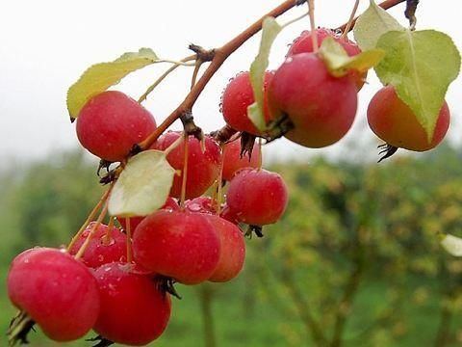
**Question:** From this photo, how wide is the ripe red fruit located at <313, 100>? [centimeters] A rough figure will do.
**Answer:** 3 centimeters.

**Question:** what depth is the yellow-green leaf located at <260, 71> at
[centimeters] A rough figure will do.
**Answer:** 37 centimeters.

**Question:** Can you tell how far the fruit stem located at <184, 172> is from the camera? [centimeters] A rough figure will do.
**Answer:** 40 centimeters.

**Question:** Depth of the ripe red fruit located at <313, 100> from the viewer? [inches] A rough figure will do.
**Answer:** 14 inches.

